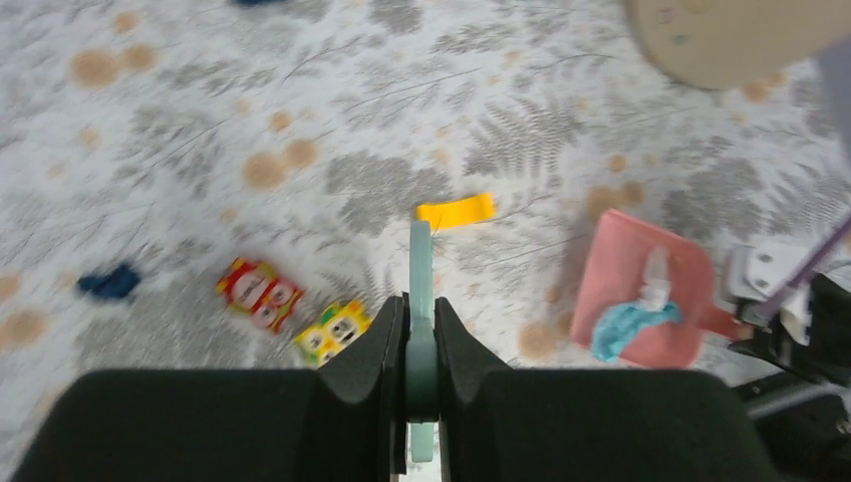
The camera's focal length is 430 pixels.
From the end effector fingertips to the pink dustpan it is 0.390 m.
